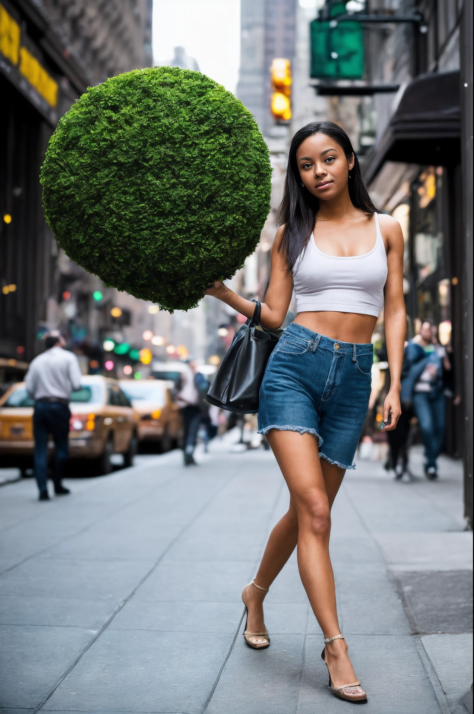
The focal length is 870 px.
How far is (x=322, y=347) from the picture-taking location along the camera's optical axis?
336cm

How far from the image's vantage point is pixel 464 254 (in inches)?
251

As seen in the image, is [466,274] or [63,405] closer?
[466,274]

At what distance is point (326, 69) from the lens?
16750 mm

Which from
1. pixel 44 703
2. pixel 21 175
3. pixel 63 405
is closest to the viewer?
pixel 44 703

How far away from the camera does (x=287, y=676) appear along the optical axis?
3.44m

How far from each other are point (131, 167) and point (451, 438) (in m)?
12.5

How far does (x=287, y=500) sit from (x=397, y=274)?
6520 millimetres

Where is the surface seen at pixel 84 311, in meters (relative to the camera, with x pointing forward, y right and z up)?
(47.03, -8.25, 2.47)

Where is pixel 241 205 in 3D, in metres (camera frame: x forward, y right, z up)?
(3.21, 0.02, 0.56)

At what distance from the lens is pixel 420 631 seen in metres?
4.21

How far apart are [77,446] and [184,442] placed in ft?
9.28

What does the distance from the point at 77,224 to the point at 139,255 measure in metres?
0.27

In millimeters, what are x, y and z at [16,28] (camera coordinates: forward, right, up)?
(21766, -5538, 8239)

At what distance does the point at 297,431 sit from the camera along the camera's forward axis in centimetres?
327

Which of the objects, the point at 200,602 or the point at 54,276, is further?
the point at 54,276

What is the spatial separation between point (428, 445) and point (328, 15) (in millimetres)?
9479

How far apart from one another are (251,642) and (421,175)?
1498 centimetres

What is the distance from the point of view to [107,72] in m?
50.3

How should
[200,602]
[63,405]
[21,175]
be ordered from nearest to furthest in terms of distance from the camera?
1. [200,602]
2. [63,405]
3. [21,175]

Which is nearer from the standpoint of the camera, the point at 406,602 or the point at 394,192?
the point at 406,602

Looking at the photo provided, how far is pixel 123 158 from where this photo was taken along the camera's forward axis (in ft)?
10.3

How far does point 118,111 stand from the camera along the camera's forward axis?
3.20 metres
